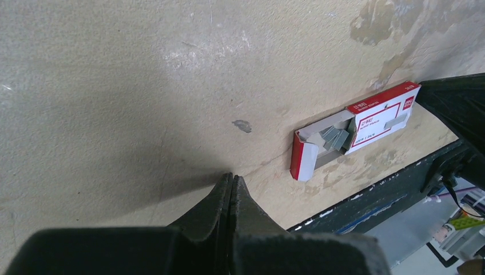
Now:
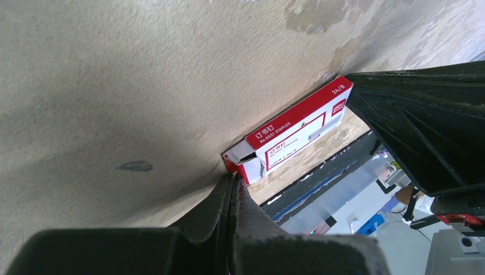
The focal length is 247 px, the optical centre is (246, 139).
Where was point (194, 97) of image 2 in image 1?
[288, 77]
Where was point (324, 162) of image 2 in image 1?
[373, 185]
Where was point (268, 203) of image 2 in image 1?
[320, 215]
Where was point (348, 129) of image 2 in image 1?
[396, 151]
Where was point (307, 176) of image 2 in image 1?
[357, 196]
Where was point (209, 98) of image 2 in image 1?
[296, 81]
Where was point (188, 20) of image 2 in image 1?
[296, 22]
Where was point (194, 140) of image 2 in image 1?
[280, 115]
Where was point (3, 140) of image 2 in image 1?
[194, 78]
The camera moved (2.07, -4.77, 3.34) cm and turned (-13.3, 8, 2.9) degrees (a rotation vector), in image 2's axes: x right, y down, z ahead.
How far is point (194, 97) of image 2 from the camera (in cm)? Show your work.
Match in image 1: (288, 77)
Lens distortion: small
With the camera's turn undone = (288, 77) rotated by (13.3, -8, -2.9) degrees = (250, 11)
Parallax in y = 11 − 97 = -86 px
Pixels from centre = 11 − 139 = -128 px
Depth = (focal length × move down − pixels from centre × move ahead) / parallax = (247 × (-4.77) − (-128) × 3.34) / (-86) = (-1178.19 − (-427.52)) / (-86) = -750.67 / (-86) = 8.7 cm
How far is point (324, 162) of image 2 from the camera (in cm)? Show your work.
Match in image 1: (373, 185)
Lens distortion: small
With the camera's turn undone = (373, 185) rotated by (13.3, -8, -2.9) degrees = (331, 121)
Parallax in y = 121 − 162 = -41 px
Pixels from centre = 121 − 139 = -18 px
Depth = (focal length × move down − pixels from centre × move ahead) / parallax = (247 × (-4.77) − (-18) × 3.34) / (-41) = (-1178.19 − (-60.12)) / (-41) = -1118.07 / (-41) = 27.3 cm
